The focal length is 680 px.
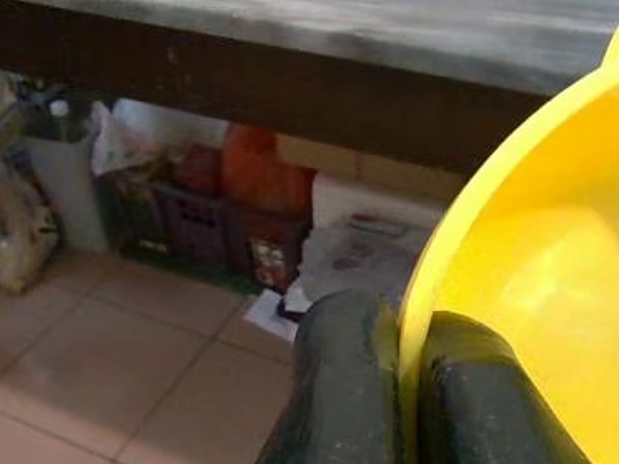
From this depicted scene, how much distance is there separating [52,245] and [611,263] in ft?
4.323

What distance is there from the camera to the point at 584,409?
0.126m

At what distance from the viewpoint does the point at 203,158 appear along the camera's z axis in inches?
47.69

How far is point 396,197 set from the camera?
990 millimetres

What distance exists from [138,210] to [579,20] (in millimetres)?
986

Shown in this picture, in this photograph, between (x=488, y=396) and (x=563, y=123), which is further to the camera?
(x=563, y=123)

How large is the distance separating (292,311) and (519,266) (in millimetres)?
805

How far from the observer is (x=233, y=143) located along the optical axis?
1156 millimetres

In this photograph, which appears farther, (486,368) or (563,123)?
(563,123)

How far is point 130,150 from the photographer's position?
4.003 ft

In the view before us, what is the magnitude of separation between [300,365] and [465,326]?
0.072ft

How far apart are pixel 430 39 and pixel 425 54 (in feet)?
0.054

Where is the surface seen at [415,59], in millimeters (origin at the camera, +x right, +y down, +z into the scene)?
(62, -100, 398)

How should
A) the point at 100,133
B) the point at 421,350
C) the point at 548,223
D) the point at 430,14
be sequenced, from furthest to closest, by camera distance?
the point at 100,133 > the point at 430,14 > the point at 548,223 > the point at 421,350

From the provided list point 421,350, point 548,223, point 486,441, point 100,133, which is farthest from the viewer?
point 100,133

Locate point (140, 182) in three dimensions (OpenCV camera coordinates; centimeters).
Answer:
(-29.8, -8.6, 123.3)

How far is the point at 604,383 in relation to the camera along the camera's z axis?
0.418 feet

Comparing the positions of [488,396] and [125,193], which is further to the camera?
[125,193]

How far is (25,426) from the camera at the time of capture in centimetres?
103.1

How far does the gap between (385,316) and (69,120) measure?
1241 mm

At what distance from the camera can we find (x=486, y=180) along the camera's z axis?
0.085m

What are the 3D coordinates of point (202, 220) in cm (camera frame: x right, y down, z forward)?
(-19.0, -1.8, 122.6)

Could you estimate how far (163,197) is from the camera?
1.228m
